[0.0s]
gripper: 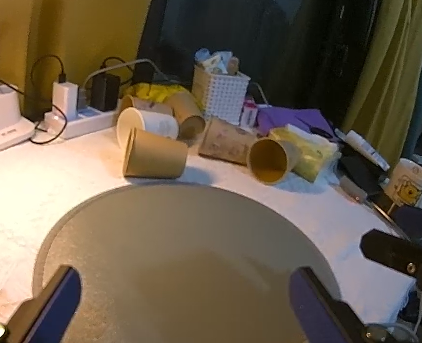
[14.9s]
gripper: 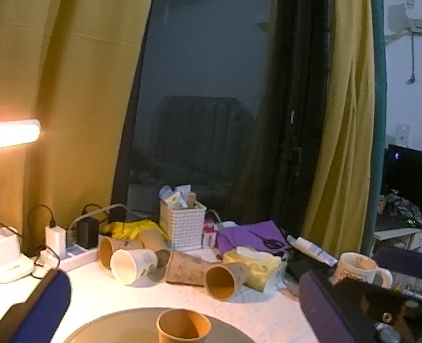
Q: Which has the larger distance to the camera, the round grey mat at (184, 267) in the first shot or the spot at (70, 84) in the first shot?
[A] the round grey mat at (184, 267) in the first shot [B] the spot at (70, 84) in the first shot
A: [B] the spot at (70, 84) in the first shot
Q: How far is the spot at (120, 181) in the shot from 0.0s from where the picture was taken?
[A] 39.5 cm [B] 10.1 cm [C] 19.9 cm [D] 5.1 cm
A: [A] 39.5 cm
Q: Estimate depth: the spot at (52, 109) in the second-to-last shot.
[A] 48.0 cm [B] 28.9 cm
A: [A] 48.0 cm
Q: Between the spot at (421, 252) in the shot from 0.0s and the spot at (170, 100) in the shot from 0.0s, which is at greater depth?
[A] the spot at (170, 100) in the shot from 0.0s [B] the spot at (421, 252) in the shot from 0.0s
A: [A] the spot at (170, 100) in the shot from 0.0s
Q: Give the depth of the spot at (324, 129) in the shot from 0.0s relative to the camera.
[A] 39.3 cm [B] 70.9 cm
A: [B] 70.9 cm
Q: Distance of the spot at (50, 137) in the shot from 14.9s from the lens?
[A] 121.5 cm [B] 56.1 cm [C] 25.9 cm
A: [B] 56.1 cm
